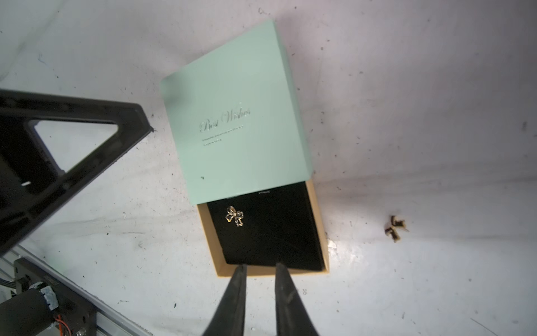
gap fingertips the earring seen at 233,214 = 0.063 metres
